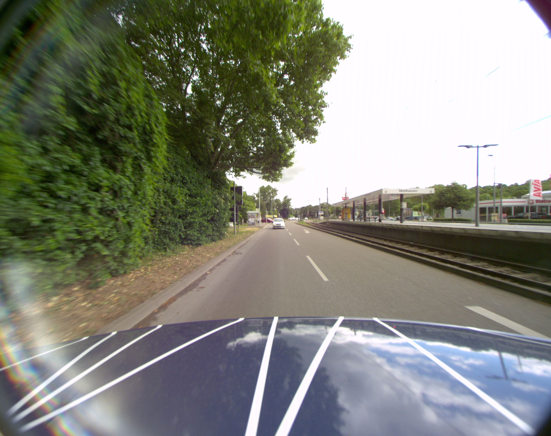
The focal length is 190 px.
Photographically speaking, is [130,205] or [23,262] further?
[130,205]

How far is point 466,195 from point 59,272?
45021 millimetres

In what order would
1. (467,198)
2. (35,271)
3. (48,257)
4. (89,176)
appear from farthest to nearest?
(467,198) → (89,176) → (48,257) → (35,271)

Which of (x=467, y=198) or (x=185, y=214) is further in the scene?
(x=467, y=198)

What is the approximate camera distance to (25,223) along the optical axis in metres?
2.46

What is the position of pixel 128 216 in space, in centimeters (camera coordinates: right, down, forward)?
(-317, -7, 413)

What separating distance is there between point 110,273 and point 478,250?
12616mm

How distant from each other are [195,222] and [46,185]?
611 cm

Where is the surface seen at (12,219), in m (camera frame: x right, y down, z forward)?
(-3.19, -0.01, 2.34)

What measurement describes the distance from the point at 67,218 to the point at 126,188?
147 centimetres

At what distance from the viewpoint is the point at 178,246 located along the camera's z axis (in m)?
8.11

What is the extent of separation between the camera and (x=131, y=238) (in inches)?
160

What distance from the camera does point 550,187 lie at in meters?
25.9

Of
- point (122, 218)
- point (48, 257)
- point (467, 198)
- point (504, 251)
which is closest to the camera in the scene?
point (48, 257)

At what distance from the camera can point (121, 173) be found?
3.97 metres

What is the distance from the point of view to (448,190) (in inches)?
1322

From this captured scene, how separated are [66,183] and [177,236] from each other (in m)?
4.90

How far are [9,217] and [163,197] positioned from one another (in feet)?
16.6

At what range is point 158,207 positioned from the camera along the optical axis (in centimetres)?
663

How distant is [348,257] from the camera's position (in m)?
7.86

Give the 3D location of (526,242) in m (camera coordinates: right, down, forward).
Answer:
(7.83, 0.70, 6.05)

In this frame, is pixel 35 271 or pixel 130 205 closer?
pixel 35 271

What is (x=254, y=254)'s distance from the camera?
9.18 meters
